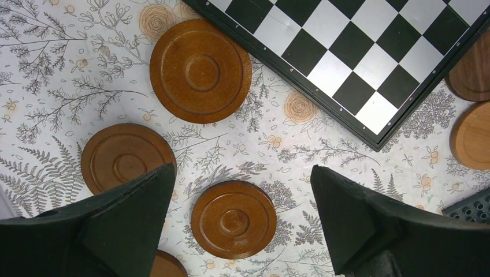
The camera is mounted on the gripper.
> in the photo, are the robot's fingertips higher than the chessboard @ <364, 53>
No.
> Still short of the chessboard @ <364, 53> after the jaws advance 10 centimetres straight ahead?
Yes.
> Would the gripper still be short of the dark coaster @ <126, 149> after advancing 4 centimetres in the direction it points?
Yes.
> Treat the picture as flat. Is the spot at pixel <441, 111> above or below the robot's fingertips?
Above.
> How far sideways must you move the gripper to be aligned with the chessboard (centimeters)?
12.7 centimetres right.
